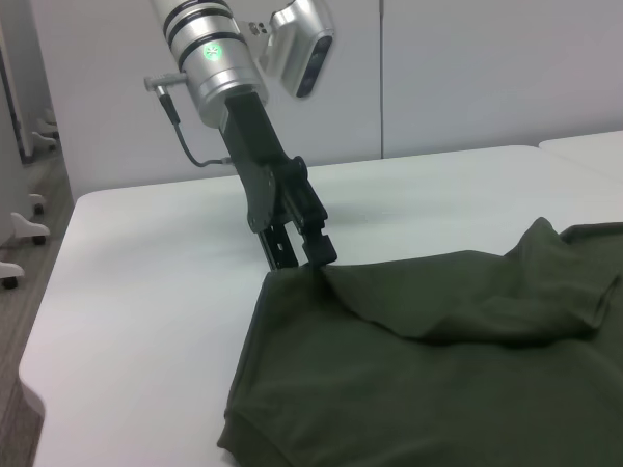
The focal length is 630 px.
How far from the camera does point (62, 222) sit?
2307 millimetres

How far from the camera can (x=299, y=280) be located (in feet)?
1.512

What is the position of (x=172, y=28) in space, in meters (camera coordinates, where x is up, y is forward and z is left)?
(0.163, 0.504, 0.110)

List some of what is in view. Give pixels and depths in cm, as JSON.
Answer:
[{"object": "fabric", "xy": [453, 373], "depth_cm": 36.8}]

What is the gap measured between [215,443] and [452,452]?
12.4cm

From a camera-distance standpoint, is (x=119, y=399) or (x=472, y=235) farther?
(x=472, y=235)

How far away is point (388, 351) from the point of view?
15.49 inches

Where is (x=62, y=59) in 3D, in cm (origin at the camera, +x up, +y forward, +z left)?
(19.5, 71.7, 27.9)

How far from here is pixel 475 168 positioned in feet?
2.559

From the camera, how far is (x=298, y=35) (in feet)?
1.693

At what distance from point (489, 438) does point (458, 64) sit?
0.622 meters

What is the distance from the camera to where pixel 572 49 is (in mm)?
861

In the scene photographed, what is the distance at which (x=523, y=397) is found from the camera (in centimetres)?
34.2

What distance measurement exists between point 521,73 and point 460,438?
0.666m

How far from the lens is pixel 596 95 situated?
89.8 cm

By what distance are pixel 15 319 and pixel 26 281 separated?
0.778 ft

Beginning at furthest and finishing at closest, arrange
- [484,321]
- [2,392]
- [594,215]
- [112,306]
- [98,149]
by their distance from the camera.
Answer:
[2,392] → [98,149] → [594,215] → [112,306] → [484,321]

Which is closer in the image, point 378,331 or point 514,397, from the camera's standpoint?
point 514,397
